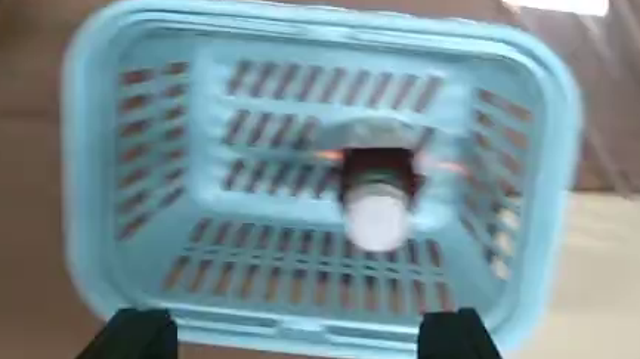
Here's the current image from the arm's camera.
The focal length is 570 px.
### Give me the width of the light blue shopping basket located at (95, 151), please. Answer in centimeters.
32.5 centimeters.

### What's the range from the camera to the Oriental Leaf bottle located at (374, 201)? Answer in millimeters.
345 millimeters.

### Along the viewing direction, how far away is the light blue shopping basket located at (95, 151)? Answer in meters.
0.375 meters.

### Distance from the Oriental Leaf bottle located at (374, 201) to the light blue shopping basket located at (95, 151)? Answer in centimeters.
18.7 centimeters.

